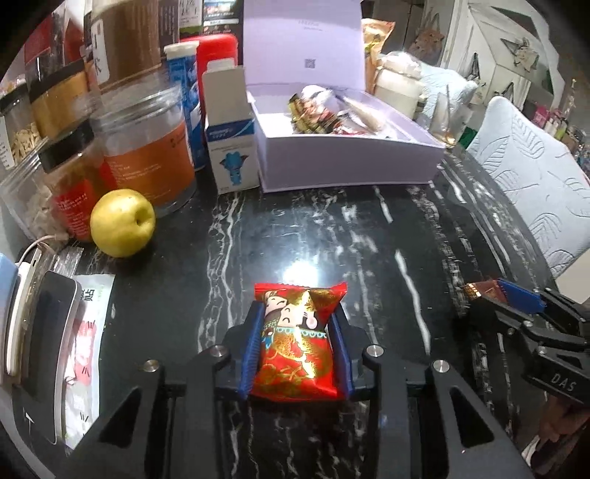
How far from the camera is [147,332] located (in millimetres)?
121

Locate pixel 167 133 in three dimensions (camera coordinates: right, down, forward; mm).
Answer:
(-98, -90, 138)

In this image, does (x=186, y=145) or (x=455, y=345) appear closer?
(x=455, y=345)

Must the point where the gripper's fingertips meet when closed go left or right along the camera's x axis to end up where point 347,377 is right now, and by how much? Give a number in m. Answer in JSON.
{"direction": "right", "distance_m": 0.019}

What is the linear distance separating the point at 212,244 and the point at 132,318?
0.09 m

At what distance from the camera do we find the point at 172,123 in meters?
0.14

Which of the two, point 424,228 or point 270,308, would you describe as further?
point 424,228

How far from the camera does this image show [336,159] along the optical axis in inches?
7.88

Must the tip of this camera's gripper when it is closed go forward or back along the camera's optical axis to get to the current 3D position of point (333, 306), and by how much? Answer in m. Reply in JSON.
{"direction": "back", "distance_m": 0.028}

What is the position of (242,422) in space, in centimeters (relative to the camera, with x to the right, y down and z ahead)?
(-2.9, 9.7, 9.7)

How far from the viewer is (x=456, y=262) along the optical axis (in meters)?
0.18

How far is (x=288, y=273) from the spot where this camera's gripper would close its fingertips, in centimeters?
3.5

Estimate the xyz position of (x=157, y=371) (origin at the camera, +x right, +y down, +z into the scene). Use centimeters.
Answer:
(-4.8, 4.3, 6.1)

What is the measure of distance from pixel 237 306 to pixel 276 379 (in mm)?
70

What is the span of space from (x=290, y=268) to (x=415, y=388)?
11.8 cm

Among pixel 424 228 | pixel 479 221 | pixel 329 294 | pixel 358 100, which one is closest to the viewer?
pixel 329 294

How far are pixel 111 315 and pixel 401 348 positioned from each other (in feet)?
0.69

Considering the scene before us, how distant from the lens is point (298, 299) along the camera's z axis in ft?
0.34

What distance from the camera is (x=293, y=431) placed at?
9.7cm

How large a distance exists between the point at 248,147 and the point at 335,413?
20.4cm

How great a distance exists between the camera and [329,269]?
6.50 inches

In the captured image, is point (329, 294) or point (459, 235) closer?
point (329, 294)

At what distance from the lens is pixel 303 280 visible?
15.8cm

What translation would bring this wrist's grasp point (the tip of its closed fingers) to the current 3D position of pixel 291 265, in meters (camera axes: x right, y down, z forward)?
(-0.001, -0.023, 0.034)

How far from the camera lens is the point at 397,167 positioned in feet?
0.73

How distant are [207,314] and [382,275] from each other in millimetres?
131

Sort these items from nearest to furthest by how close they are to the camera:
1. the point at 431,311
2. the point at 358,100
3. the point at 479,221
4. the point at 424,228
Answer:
the point at 431,311
the point at 424,228
the point at 479,221
the point at 358,100
